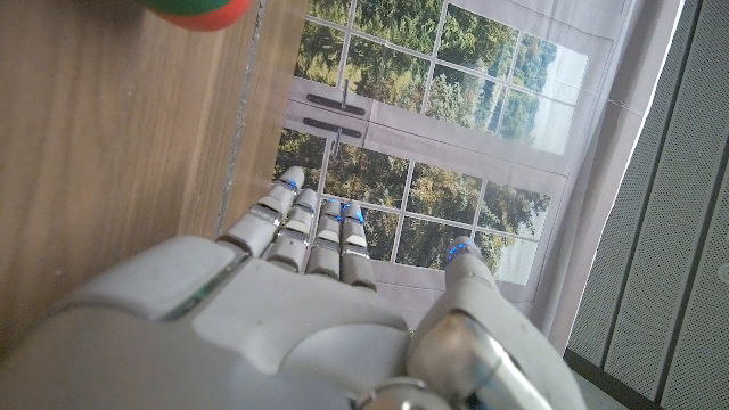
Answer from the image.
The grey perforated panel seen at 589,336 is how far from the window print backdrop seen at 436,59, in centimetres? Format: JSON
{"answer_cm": 143.3}
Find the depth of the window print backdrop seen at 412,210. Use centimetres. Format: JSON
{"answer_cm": 60.8}
